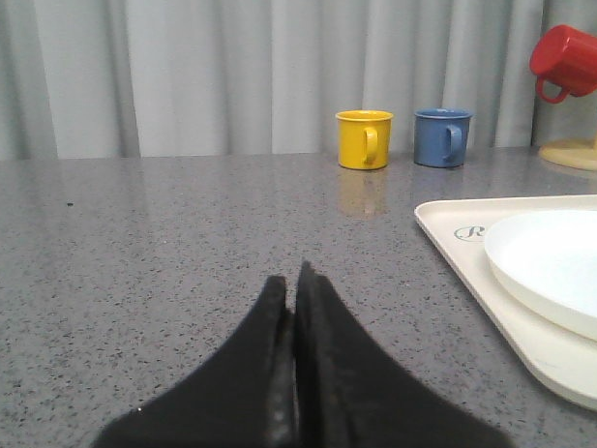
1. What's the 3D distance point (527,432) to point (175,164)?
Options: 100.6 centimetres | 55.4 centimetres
55.4 centimetres
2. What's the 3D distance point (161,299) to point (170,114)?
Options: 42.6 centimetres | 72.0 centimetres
42.6 centimetres
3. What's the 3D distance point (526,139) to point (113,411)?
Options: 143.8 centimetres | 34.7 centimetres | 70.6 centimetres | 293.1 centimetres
70.6 centimetres
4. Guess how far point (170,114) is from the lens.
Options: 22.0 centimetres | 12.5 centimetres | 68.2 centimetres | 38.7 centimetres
68.2 centimetres
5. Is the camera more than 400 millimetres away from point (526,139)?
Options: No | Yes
Yes
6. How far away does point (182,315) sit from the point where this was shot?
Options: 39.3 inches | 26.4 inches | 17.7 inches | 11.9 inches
11.9 inches
